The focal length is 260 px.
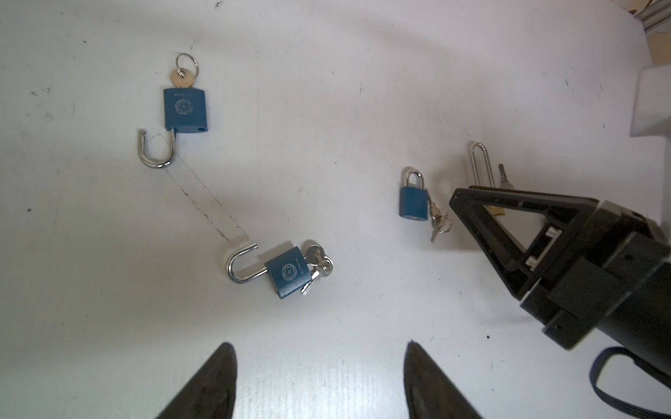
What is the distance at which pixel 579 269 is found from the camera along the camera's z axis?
135mm

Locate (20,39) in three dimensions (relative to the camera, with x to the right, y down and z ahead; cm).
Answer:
(-18.2, -9.2, 13.9)

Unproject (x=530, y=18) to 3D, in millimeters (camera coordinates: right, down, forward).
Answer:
(277, -255, 385)

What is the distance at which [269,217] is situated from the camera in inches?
7.05

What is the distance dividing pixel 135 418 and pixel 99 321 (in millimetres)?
52

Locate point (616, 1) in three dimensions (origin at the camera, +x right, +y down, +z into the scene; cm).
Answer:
(56.8, -39.6, 56.0)

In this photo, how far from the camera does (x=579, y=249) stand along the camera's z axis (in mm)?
153

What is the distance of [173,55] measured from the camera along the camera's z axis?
0.17m

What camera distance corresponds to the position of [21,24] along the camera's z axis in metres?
0.14

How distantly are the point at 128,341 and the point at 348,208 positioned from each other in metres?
0.16

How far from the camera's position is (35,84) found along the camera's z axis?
0.452ft

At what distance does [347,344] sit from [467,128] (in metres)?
0.24

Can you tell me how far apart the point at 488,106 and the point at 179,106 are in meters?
0.32

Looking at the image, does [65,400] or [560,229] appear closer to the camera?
[65,400]

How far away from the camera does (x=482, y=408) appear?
224mm

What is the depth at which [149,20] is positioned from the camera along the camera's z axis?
0.17 metres

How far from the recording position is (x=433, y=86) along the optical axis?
27.3 cm

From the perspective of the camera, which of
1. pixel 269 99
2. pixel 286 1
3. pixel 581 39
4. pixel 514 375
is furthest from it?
pixel 581 39

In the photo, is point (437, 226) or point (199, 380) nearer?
point (199, 380)

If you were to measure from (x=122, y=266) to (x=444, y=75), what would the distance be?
1.057 ft

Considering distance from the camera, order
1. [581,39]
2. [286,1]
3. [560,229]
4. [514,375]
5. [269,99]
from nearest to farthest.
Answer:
1. [560,229]
2. [269,99]
3. [286,1]
4. [514,375]
5. [581,39]

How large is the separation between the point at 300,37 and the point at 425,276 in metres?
0.22

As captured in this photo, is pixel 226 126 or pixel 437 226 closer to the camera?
pixel 226 126
